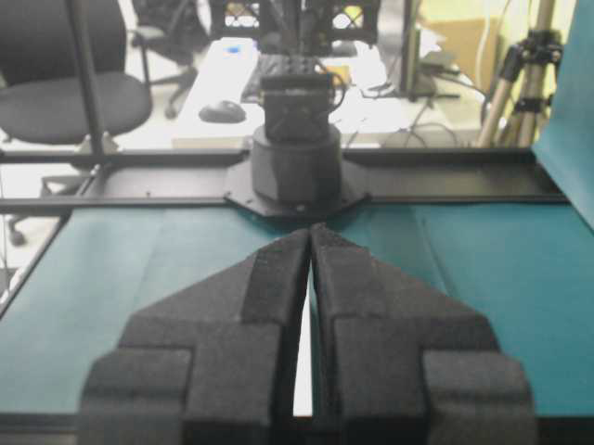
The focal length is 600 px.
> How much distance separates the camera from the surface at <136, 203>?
583 mm
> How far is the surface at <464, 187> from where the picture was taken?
624 mm
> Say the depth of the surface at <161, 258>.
509 mm
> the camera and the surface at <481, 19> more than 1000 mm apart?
yes
